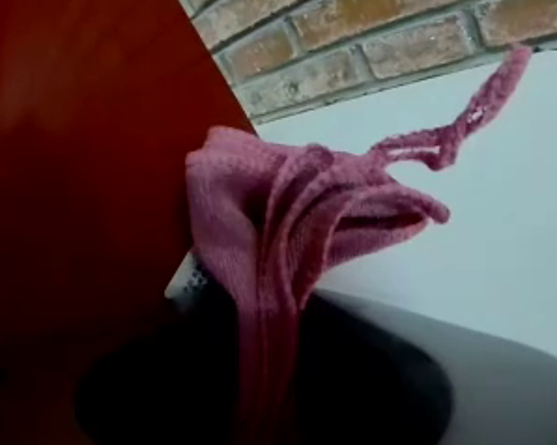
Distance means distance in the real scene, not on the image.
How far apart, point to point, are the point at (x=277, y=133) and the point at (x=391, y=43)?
Taking depth into account, the point at (x=277, y=133) and the point at (x=391, y=43) are 20.2 cm apart.

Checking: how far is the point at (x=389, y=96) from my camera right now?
Measured from the camera, the point at (x=389, y=96) is 29.1 cm away.

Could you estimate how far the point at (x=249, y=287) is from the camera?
The point at (x=249, y=287) sits 10.6 cm from the camera.

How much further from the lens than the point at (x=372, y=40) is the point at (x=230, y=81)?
The distance from the camera to the point at (x=230, y=81) exceeds that to the point at (x=372, y=40) by 12.8 cm.

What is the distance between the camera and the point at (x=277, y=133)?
The scene depth at the point at (x=277, y=133) is 39.5 cm.

